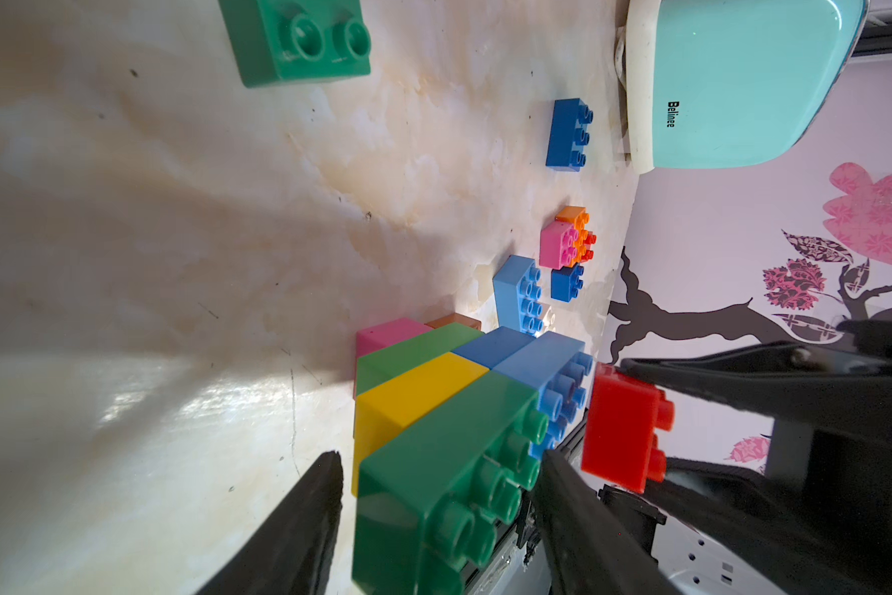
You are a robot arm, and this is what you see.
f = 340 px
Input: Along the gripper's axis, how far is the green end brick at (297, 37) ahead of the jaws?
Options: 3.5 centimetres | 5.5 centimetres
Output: 3.5 centimetres
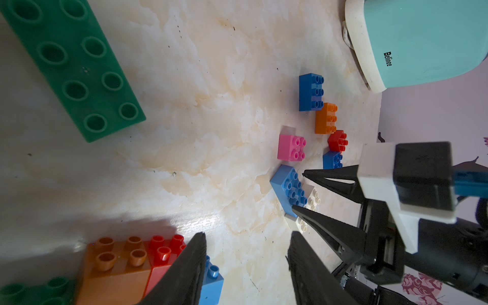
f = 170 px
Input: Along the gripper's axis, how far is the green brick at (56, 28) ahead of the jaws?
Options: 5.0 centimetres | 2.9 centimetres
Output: 2.9 centimetres
